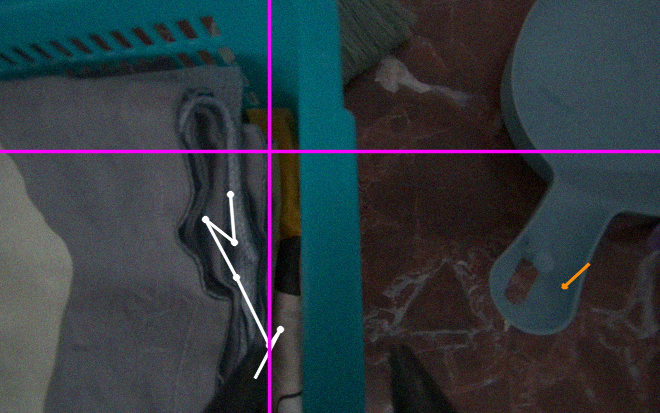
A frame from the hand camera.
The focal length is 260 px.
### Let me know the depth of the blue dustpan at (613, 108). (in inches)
6.2 inches

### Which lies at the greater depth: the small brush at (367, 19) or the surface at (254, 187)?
the small brush at (367, 19)

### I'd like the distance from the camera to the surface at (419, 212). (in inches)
6.8 inches

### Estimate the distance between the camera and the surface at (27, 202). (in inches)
5.0 inches

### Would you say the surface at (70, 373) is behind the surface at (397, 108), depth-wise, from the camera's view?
no

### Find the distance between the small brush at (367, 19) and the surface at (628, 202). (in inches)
7.3 inches

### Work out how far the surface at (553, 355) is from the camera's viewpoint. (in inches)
6.1 inches

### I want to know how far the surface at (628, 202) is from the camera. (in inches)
5.6 inches

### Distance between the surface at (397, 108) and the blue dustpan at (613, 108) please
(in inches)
4.9 inches

